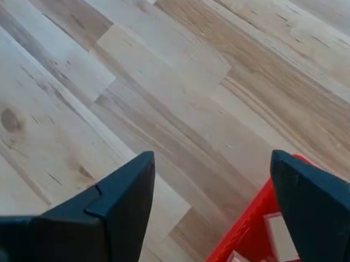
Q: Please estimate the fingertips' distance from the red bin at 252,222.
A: 10.9 cm
